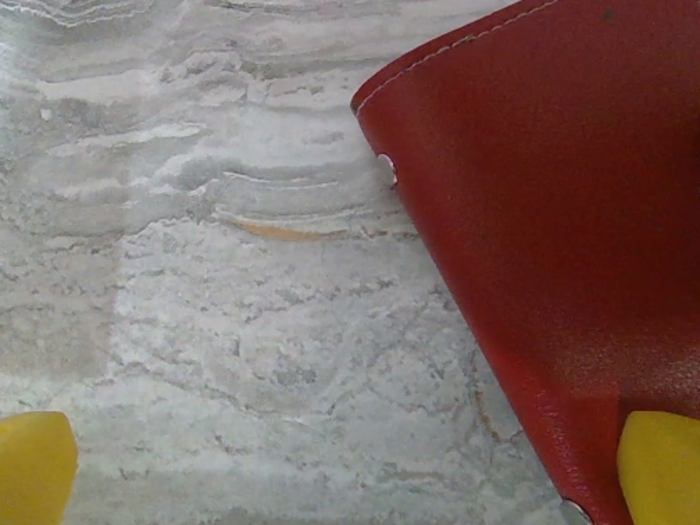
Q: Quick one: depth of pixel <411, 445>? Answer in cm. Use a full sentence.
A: The range from the camera to pixel <411, 445> is 10.6 cm.
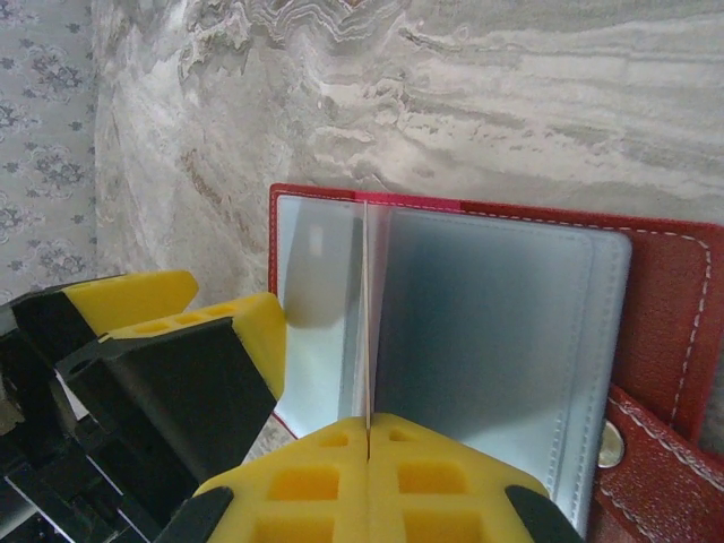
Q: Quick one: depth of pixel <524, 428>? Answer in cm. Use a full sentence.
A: The range from the camera to pixel <524, 428> is 10.1 cm.
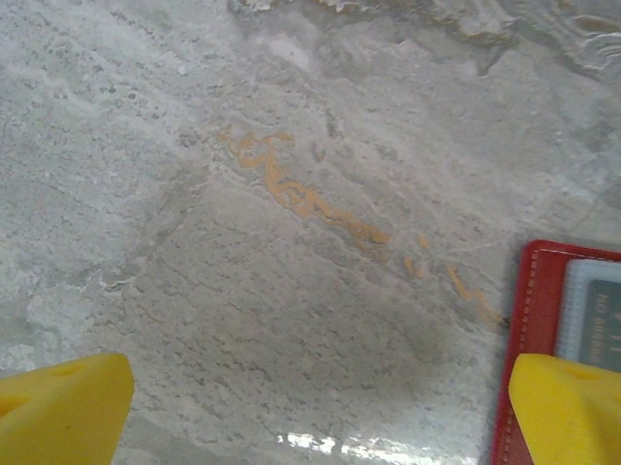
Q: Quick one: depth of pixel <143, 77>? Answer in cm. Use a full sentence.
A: The range from the camera to pixel <143, 77> is 14.1 cm.
